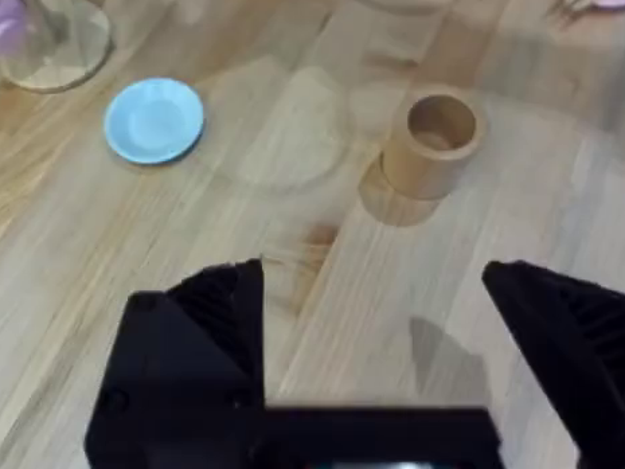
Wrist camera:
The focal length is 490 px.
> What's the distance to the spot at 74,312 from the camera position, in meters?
Approx. 0.329 m.
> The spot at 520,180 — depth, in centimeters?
Approx. 38.1 cm.
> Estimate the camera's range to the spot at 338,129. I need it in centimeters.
Approx. 39.2 cm.
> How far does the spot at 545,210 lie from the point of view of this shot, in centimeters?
Approx. 37.3 cm.
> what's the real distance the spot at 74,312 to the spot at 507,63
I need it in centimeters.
Approx. 39.0 cm.
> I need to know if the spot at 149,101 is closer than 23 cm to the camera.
No.
